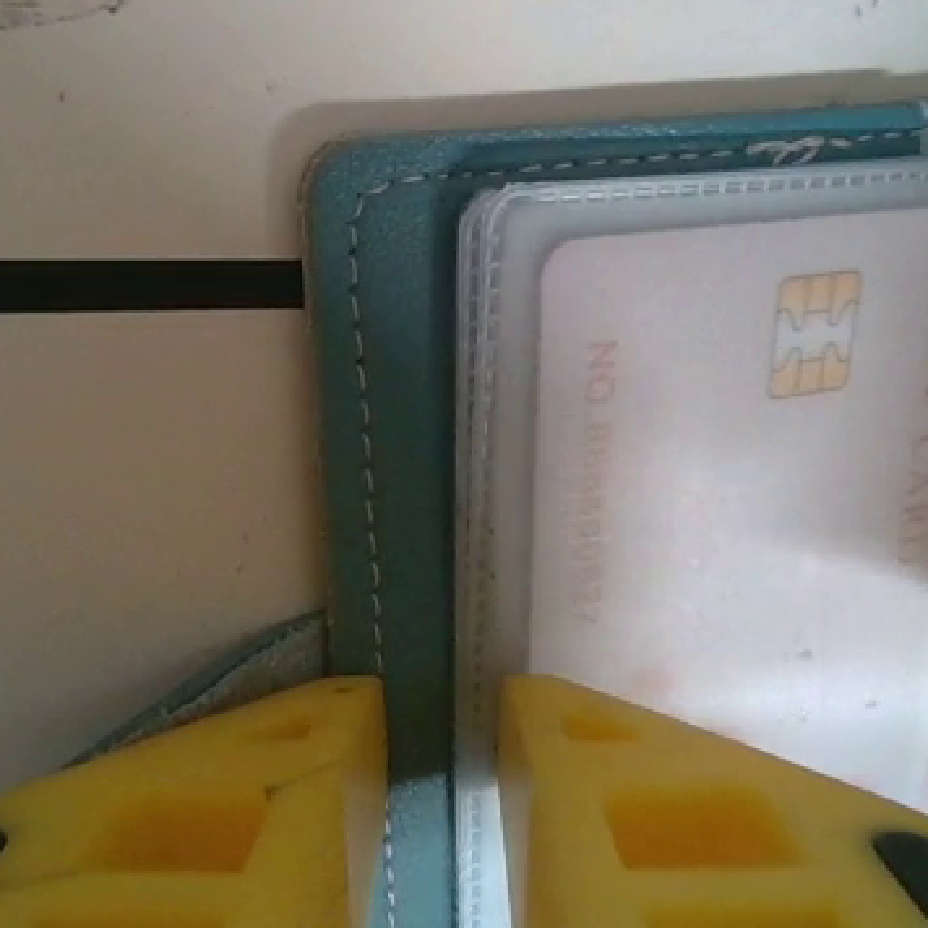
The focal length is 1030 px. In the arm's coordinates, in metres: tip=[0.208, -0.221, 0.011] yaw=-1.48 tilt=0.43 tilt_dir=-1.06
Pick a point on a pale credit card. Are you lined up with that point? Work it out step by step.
Pale credit card: pixel (772, 397)
Where the gripper would land: (436, 718)
Offset right in the image ≈ 0.032 m
Offset up in the image ≈ 0.028 m
Image right, in the arm's axes = (cos(yaw), sin(yaw)) = (cos(-1.48), sin(-1.48)) = (0.091, -0.996)
Image up, in the arm's axes = (-sin(yaw), cos(yaw)) = (0.996, 0.091)
Move = offset right × image right + offset up × image up = 0.032 × (0.091, -0.996) + 0.028 × (0.996, 0.091) = (0.031, -0.029) m
Goal = tip + move = (0.208, -0.221) + (0.031, -0.029) = (0.239, -0.250) m
Distance to move = √(0.031² + (-0.029)²) = 0.042 m
Lined up (within 0.02 m)? 0.042 ≥ 0.02, so no
